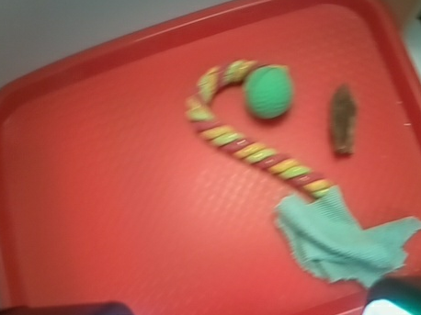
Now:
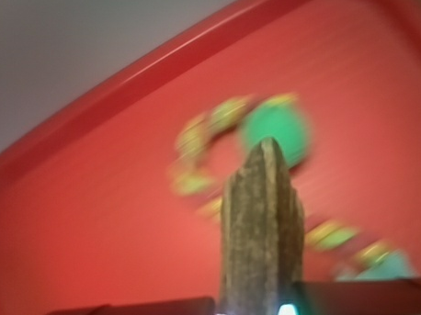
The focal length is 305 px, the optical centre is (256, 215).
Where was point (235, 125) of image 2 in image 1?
[242, 80]
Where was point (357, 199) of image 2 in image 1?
[318, 151]
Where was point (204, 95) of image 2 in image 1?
[222, 54]
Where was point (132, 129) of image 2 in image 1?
[162, 67]
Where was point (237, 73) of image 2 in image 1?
[250, 44]
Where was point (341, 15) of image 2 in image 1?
[335, 19]
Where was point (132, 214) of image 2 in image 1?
[149, 130]
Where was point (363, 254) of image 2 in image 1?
[310, 187]
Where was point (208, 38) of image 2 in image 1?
[234, 13]
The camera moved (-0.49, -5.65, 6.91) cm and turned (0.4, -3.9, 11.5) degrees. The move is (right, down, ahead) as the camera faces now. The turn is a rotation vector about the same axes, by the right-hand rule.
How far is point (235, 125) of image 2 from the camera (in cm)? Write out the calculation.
Same point in image 1: (242, 80)
Lens distortion: small
With the camera's turn undone = (242, 80) rotated by (-0.4, 3.9, -11.5) degrees = (236, 86)
Parallax in y = 86 - 125 = -39 px
Pixels from centre = 86 - 215 = -129 px
Depth = (focal length × move down - pixels from centre × move ahead) / parallax = (305 × (-5.65) - (-129) × 6.91) / (-39) = (-1723.25 - (-891.39)) / (-39) = -831.86 / (-39) = 21.3 cm
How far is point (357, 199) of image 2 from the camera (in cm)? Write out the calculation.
Same point in image 1: (318, 151)
Lens distortion: small
With the camera's turn undone = (318, 151) rotated by (-0.4, 3.9, -11.5) degrees = (326, 139)
Parallax in y = 139 - 199 = -60 px
Pixels from centre = 139 - 215 = -76 px
Depth = (focal length × move down - pixels from centre × move ahead) / parallax = (305 × (-5.65) - (-76) × 6.91) / (-60) = (-1723.25 - (-525.16)) / (-60) = -1198.09 / (-60) = 20.0 cm
